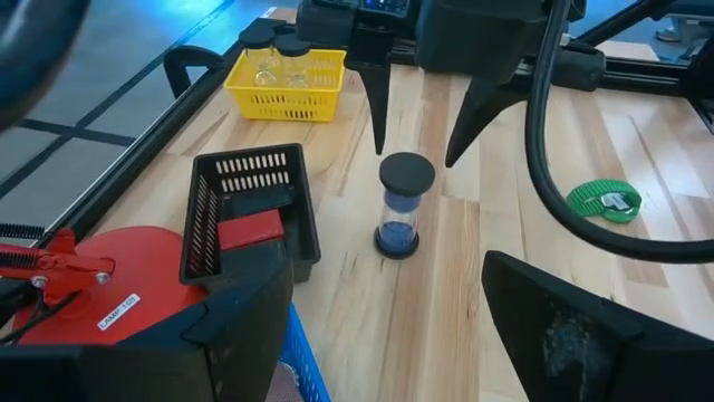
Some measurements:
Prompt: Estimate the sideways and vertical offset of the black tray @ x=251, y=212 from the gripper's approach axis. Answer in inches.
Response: Move 4.9 in left and 3.2 in down.

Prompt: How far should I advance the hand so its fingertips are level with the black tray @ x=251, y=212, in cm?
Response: About 25.5 cm.

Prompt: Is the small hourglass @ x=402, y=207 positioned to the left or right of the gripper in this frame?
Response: From what I can see, right.

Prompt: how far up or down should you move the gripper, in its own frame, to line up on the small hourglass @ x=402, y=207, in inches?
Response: You'd move 2.0 in down.

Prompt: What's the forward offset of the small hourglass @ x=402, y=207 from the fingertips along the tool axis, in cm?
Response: About 19.1 cm along the axis.

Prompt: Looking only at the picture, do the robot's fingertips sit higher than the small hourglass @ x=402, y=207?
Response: No.

